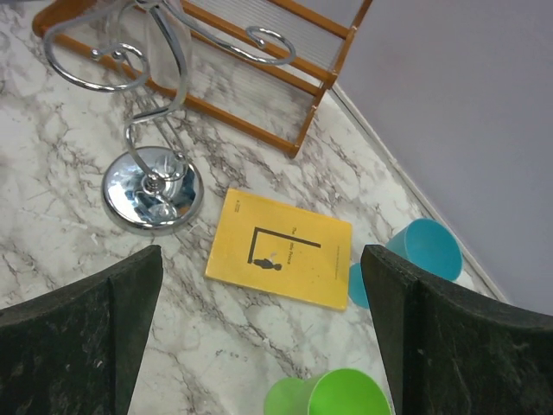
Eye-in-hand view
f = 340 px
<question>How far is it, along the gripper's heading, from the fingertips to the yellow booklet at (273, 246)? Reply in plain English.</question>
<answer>Measured along the approach axis, the fingertips are short of the yellow booklet at (273, 246) by 204mm.</answer>
